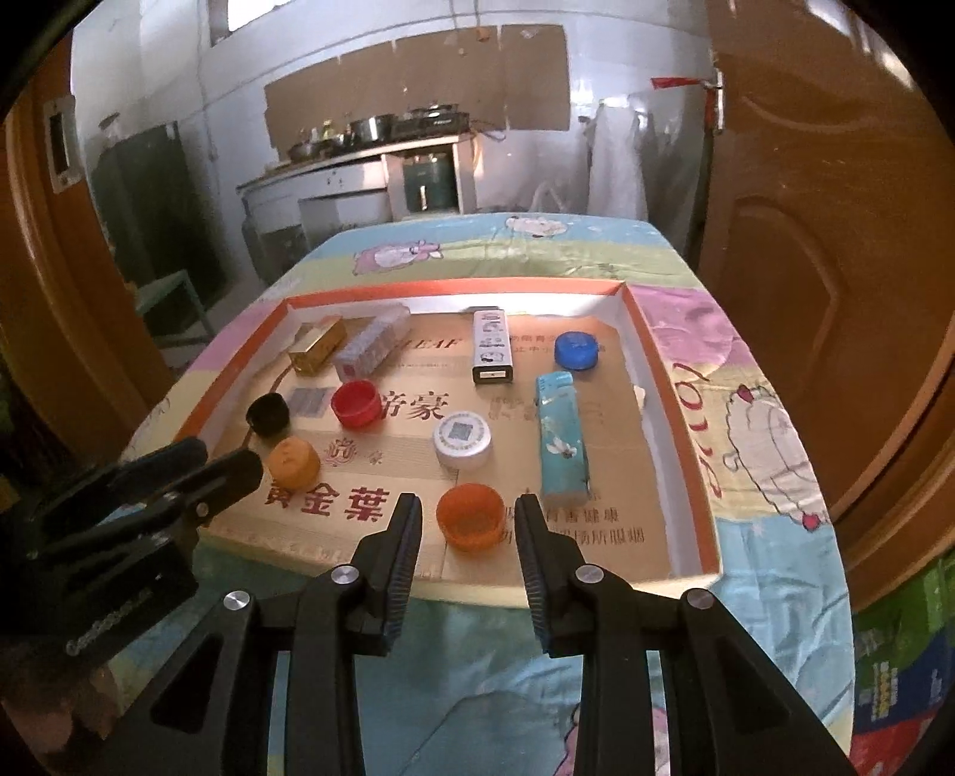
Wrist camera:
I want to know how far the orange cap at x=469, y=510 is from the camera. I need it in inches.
around 6.3 in
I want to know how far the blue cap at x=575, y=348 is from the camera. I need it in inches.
around 9.0 in
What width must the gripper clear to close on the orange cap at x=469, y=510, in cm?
around 2.9 cm
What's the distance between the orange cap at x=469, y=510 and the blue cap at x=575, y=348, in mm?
around 128 mm
